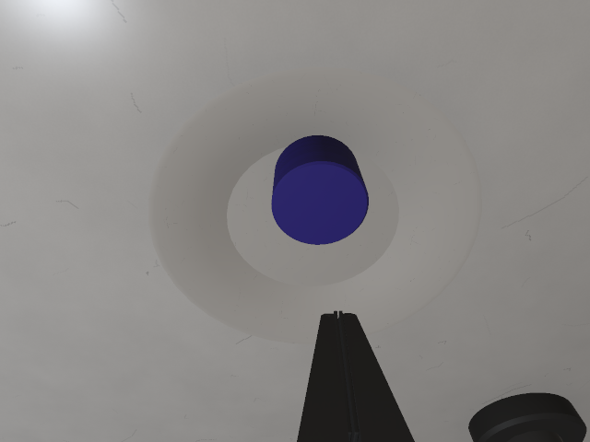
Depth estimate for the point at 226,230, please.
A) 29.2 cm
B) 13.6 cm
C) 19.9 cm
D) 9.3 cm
C
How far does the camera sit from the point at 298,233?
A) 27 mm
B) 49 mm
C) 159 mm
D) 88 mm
C
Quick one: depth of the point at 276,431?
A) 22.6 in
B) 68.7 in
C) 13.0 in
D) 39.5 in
C
